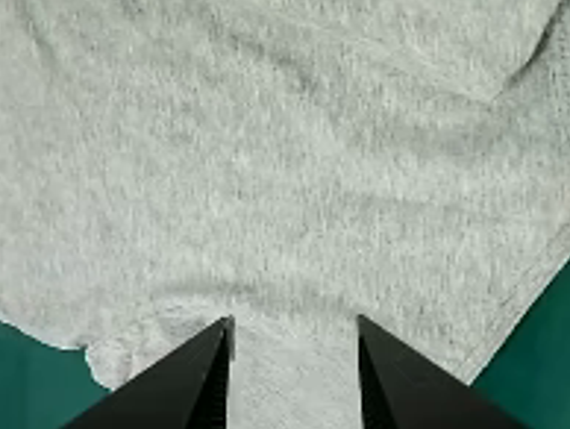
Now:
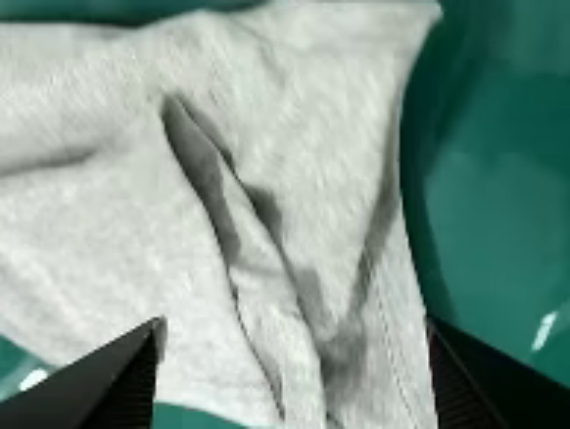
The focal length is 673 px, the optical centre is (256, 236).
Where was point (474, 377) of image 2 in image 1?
on the gripper
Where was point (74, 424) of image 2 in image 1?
on the gripper
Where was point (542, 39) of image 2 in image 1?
out of view
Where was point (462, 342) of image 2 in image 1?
on the gripper
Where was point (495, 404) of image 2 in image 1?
on the gripper
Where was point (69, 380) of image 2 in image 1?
on the gripper
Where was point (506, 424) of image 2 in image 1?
on the gripper
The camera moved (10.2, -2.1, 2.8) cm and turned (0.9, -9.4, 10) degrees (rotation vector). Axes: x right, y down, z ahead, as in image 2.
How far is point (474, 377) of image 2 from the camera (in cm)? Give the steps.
In image 1: it moves with the camera, so can't triangulate
Estimated depth ≈ 13.1 cm
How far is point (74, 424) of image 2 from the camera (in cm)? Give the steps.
In image 1: it moves with the camera, so can't triangulate
Estimated depth ≈ 11.5 cm
